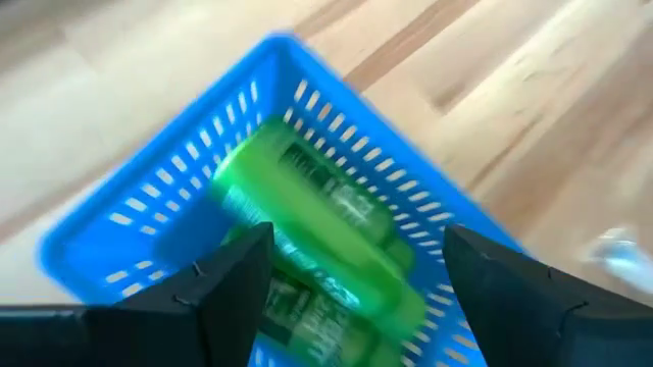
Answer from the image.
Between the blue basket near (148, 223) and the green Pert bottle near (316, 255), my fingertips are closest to the green Pert bottle.
